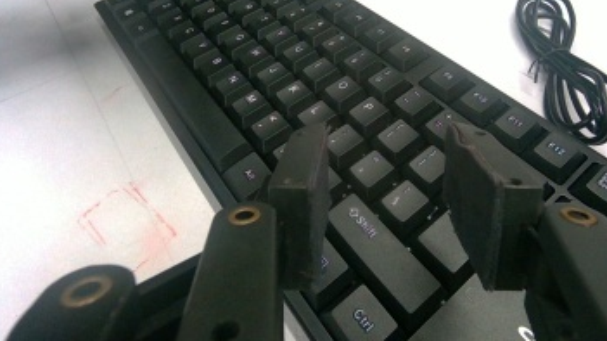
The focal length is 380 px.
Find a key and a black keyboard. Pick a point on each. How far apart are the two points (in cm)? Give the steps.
Key: at (393, 274), depth ≈ 12.4 cm
Black keyboard: at (263, 57), depth ≈ 19.7 cm
Difference in the image plane ≈ 10.5 cm
Depth difference = 19.7 - 12.4 = 7.3 cm
Distance = sqrt(difference in the image plane^2 + depth difference^2) = sqrt(10.5^2 + 7.3^2) = 12.8 cm
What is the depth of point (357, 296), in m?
0.120
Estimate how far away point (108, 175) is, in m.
0.182
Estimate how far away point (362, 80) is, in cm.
18.5
